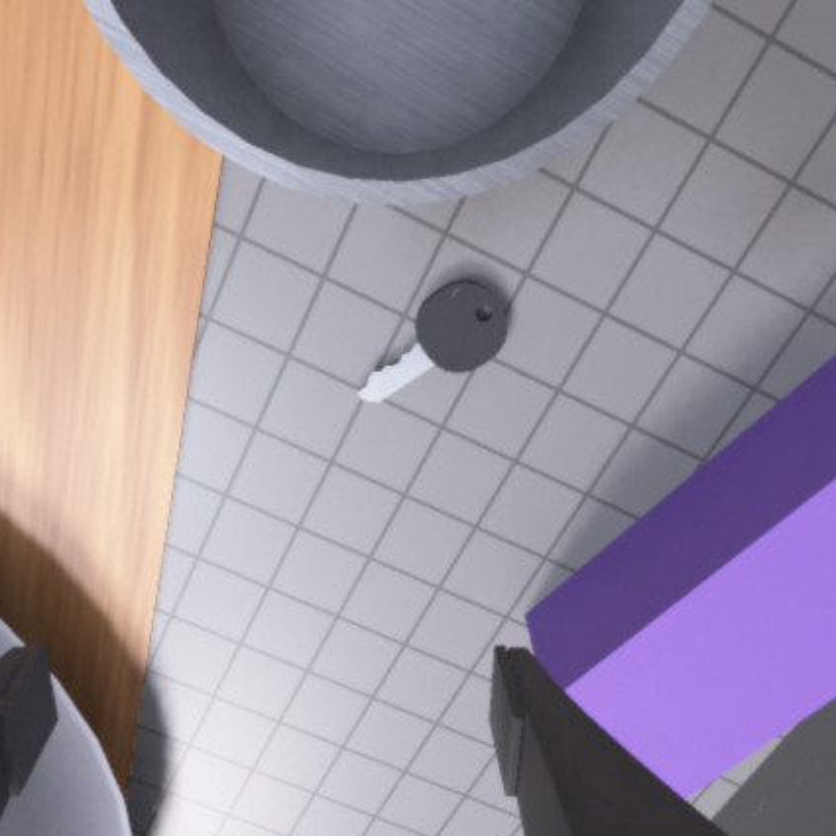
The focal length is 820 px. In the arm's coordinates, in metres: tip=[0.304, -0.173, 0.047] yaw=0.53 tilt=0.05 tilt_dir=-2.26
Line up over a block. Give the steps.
Block: at (774, 577)
Where the gripper would land: (331, 417)
Gap right in the picture ≈ 0.102 m
Gap up in the picture ≈ -0.022 m
Picture right, in the arm's axes = (cos(yaw), sin(yaw)) = (cos(0.53), sin(0.53)) = (0.863, 0.506)
Picture up, in the arm's axes = (-sin(yaw), cos(yaw)) = (-0.506, 0.863)
Move = gap right × picture right + gap up × picture up = 0.102 × (0.863, 0.506) + (-0.022) × (-0.506, 0.863) = (0.099, 0.033) m
Target = tip + move = (0.304, -0.173) + (0.099, 0.033) = (0.403, -0.140) m
Length of the move = √(0.099² + 0.033²) = 0.104 m
Lined up before the move (within 0.02 m)? 0.104 ≥ 0.02, so no
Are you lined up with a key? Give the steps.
Key: at (445, 337)
Where the gripper would land: (331, 417)
Gap right in the picture ≈ 0.028 m
Gap up in the picture ≈ 0.023 m
Picture right, in the arm's axes = (cos(yaw), sin(yaw)) = (cos(0.53), sin(0.53)) = (0.863, 0.506)
Picture up, in the arm's axes = (-sin(yaw), cos(yaw)) = (-0.506, 0.863)
Move = gap right × picture right + gap up × picture up = 0.028 × (0.863, 0.506) + 0.023 × (-0.506, 0.863) = (0.013, 0.034) m
Target = tip + move = (0.304, -0.173) + (0.013, 0.034) = (0.317, -0.139) m
Length of the move = √(0.013² + 0.034²) = 0.036 m
Lined up (within 0.02 m)? 0.036 ≥ 0.02, so no
